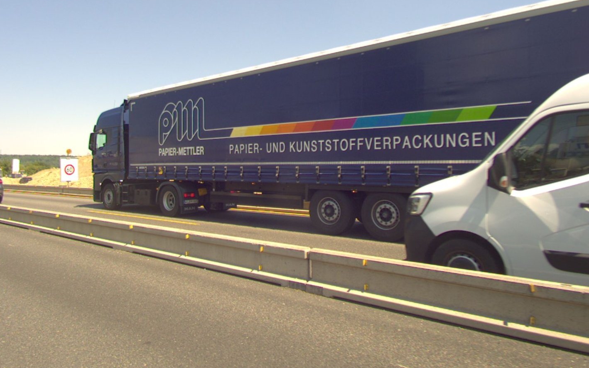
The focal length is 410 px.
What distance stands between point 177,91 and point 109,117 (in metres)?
4.16

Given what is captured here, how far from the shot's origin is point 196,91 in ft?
38.3

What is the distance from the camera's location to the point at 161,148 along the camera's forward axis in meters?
12.7

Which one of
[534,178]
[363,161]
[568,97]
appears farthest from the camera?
[363,161]

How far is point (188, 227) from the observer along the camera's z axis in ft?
34.7

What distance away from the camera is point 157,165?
12.8 m

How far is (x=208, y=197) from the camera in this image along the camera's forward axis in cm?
1185

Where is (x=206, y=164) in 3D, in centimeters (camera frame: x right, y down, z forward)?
(-249, -52, 1148)

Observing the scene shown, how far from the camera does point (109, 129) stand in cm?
1457

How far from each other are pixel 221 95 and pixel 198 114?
1.00 m

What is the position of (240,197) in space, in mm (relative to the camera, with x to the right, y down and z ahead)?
(-1761, 407, 13230)

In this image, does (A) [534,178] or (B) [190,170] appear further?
(B) [190,170]

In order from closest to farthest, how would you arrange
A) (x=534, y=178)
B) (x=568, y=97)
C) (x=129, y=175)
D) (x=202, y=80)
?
(x=568, y=97) → (x=534, y=178) → (x=202, y=80) → (x=129, y=175)

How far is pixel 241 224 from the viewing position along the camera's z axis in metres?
11.1

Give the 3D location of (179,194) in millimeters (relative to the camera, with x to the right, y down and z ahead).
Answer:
(-3598, 315, 12637)

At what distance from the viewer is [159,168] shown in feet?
42.1

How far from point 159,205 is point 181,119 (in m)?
2.90

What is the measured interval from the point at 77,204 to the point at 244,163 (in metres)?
11.3

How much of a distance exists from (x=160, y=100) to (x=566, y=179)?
36.2ft

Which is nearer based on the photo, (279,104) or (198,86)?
(279,104)

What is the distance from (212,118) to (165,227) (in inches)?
124

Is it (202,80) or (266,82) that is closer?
(266,82)

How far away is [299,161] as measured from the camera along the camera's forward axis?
969cm
